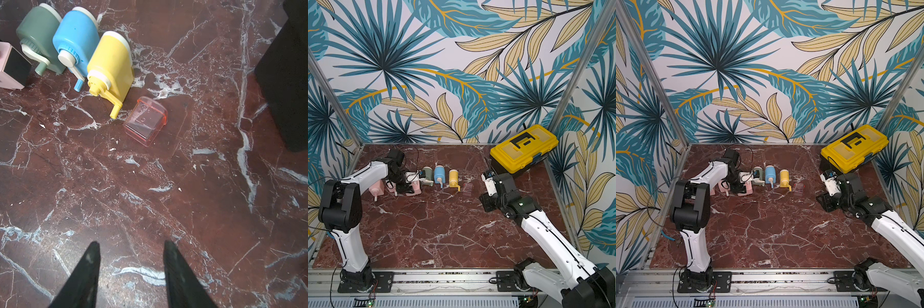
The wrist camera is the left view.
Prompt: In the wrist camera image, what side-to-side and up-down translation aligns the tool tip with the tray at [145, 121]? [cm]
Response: right 2.1 / up 0.7

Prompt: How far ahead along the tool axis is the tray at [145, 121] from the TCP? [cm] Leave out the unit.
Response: 19.7

